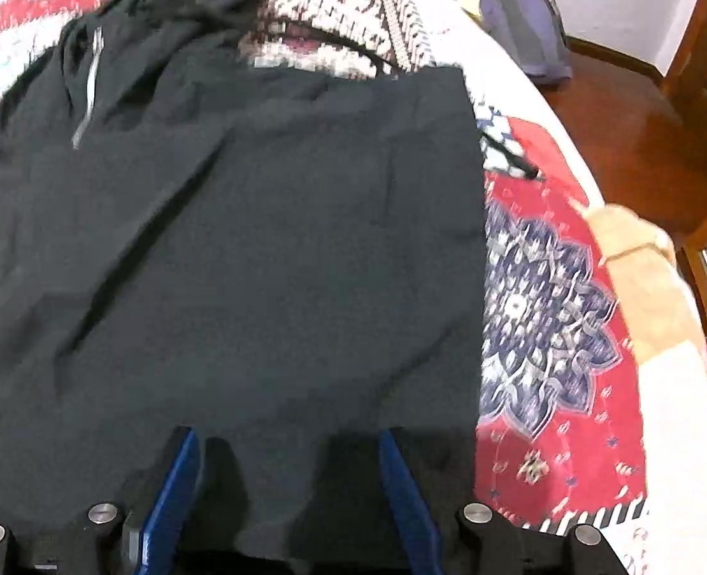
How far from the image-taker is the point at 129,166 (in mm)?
170

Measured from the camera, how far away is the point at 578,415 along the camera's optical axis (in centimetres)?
15.1

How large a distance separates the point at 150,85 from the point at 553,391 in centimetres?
28.7

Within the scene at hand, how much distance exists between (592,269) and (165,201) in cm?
21.4

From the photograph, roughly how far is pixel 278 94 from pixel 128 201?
4.28 inches

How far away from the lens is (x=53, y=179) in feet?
0.557

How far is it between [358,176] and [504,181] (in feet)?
0.321

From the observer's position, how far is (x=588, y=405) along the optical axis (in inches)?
5.99

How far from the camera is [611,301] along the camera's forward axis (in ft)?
0.573

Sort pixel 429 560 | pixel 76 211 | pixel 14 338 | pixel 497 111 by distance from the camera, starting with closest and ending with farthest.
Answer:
1. pixel 429 560
2. pixel 14 338
3. pixel 76 211
4. pixel 497 111

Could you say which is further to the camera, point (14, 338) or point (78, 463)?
point (14, 338)

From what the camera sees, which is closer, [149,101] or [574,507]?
[574,507]

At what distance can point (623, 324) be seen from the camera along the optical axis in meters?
0.169

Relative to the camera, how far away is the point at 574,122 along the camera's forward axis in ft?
3.326

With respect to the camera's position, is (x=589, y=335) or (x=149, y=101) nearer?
(x=589, y=335)

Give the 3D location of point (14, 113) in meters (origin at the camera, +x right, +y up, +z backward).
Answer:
(-0.240, 0.145, -0.191)

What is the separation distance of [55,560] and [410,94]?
22.8 cm

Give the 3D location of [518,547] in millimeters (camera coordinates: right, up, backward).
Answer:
(36, -50, -62)

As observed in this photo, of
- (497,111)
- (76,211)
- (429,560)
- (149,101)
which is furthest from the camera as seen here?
(497,111)

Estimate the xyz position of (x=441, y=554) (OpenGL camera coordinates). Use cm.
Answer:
(2.0, -5.1, -6.3)

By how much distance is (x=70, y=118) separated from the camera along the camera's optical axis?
192 millimetres

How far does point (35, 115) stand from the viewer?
19.0 cm

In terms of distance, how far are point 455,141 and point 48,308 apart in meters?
0.204
